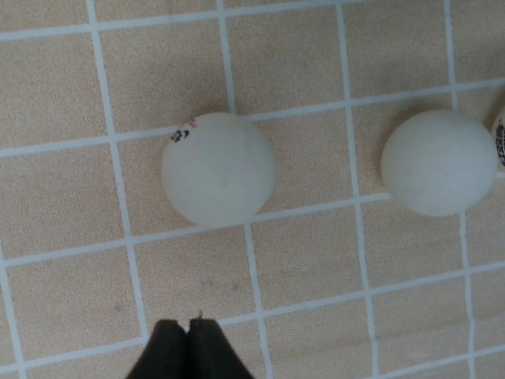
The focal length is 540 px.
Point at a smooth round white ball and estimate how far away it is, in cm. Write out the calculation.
Location: (217, 158)
Edges: (161, 170), (276, 170)
Span in pixels = 276 − 161 = 115 px
Physical span ≈ 3.8 cm
Depth = focal length × physical span / span in pixels = 540 × 3.8 / 115 = 17.8 cm
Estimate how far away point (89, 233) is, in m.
0.20
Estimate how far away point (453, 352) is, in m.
0.24
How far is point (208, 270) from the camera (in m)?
0.21
